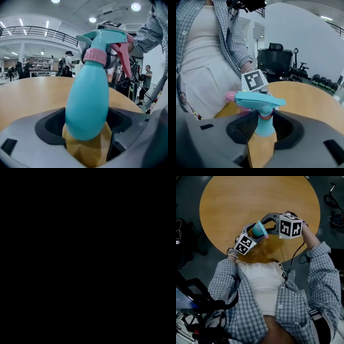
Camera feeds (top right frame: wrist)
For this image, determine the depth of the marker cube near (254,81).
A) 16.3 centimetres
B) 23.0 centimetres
A
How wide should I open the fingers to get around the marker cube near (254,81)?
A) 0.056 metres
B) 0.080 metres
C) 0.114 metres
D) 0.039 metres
B
